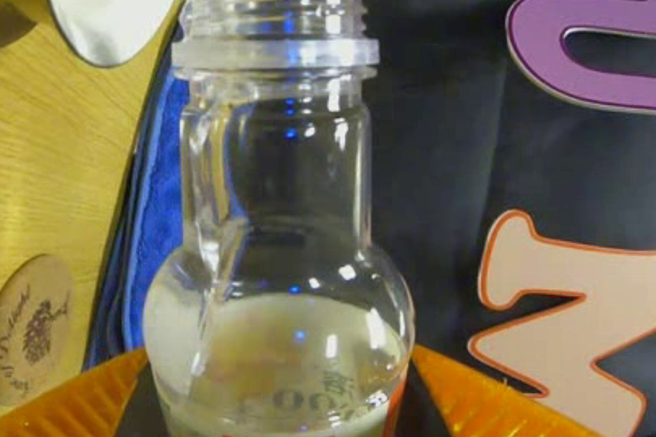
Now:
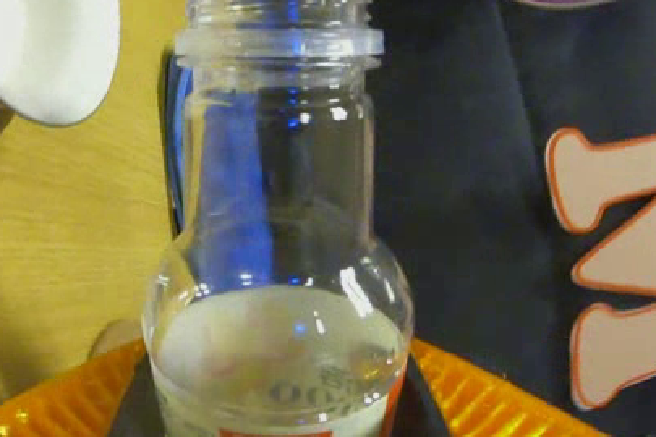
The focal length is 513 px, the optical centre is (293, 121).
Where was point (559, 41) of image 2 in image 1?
[547, 128]
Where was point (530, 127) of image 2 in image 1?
[486, 196]
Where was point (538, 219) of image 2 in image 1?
[459, 282]
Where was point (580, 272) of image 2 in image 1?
[476, 343]
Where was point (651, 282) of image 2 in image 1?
[534, 373]
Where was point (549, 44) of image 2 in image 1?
[536, 127]
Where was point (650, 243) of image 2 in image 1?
[548, 339]
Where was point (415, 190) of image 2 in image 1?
hidden
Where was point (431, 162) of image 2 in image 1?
[380, 194]
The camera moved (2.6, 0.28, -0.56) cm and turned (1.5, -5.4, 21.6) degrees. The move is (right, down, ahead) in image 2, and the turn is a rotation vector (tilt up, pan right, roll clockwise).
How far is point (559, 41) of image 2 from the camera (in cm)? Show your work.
Match in image 1: (547, 128)
Lens distortion: too large to triangulate
Depth by eye ≈ 55.2 cm
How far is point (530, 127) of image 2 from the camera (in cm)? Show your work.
Match in image 1: (486, 196)
Lens distortion: too large to triangulate
Depth by eye ≈ 53.4 cm
